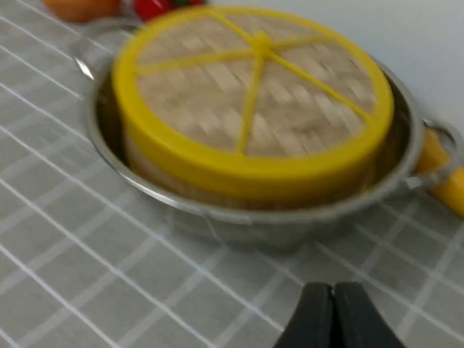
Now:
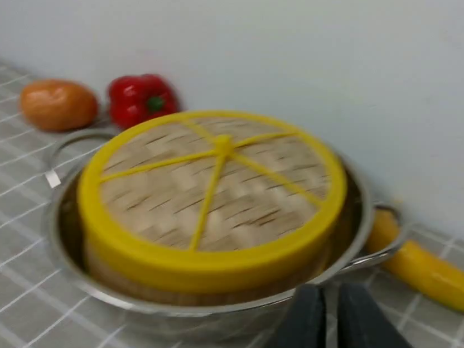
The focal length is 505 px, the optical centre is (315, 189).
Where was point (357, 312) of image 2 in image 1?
on the gripper
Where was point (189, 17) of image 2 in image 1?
out of view
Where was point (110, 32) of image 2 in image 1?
out of view
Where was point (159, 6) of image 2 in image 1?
out of view
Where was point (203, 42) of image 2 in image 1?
out of view
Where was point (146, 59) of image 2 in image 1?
out of view
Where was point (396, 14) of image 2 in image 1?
out of view
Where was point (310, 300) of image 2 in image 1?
on the gripper
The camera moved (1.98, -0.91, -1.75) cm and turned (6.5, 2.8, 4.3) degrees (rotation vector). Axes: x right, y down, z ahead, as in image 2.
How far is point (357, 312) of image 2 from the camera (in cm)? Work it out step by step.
In image 1: it moves with the camera, so can't triangulate
Depth by eye ≈ 9.9 cm
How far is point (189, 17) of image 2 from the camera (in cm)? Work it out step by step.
In image 1: out of view, so can't triangulate
Depth by eye ≈ 59.9 cm
